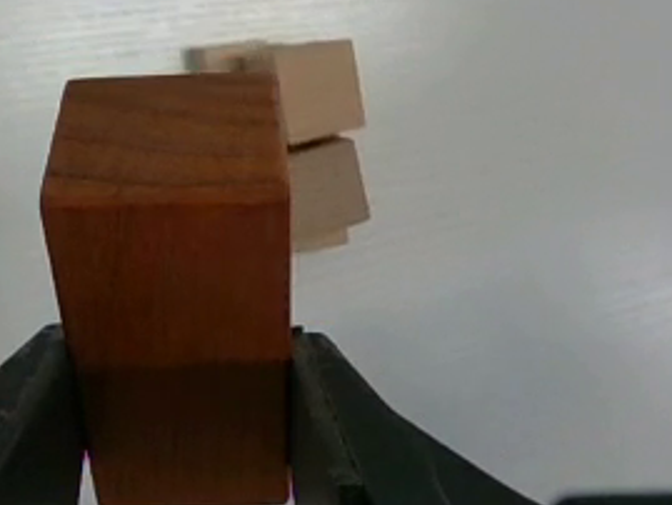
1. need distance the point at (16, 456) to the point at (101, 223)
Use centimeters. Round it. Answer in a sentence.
Measured in 3D, the distance from the point at (16, 456) to the point at (101, 223) is 3 cm.
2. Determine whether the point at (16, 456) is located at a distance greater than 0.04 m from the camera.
yes
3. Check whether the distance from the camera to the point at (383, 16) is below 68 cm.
yes
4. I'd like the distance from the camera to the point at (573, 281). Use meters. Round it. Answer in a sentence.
Measured from the camera, the point at (573, 281) is 0.44 m away.
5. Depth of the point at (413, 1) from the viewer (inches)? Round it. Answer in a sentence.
Relative to the camera, the point at (413, 1) sits at a depth of 15 in.
